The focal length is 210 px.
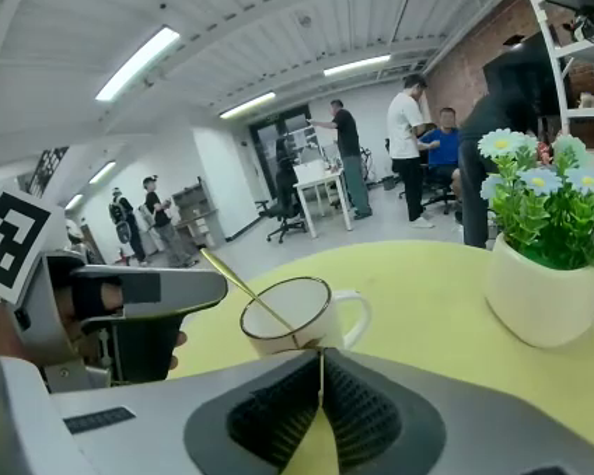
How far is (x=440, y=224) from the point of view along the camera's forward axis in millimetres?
2053

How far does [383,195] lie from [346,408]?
4387mm

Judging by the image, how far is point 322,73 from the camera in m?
3.896

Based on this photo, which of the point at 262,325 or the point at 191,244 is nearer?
the point at 262,325

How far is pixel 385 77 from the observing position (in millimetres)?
4321

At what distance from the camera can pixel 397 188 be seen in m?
4.188

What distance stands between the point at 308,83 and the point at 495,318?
5.335 metres

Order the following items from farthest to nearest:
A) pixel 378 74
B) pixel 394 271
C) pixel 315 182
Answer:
pixel 378 74 > pixel 315 182 > pixel 394 271

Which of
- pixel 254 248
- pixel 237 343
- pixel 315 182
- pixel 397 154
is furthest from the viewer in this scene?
pixel 254 248

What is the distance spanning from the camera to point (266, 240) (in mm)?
3689

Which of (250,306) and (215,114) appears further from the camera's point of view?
(215,114)

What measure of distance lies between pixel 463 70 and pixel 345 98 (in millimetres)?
2836

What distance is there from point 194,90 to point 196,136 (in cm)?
87.7

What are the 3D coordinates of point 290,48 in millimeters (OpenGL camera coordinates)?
(-186, 3172, -2917)

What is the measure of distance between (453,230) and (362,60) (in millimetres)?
3511

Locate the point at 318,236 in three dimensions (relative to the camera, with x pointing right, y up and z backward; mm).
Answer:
(309, 20, -3017)

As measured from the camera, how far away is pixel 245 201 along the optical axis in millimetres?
4967

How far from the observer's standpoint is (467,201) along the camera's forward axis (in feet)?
3.807

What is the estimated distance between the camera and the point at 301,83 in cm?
417.8

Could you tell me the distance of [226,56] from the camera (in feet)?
8.699

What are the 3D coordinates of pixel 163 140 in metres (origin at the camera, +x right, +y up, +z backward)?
(-2.795, 1.989, -3.897)

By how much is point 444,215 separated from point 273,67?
154.86 inches
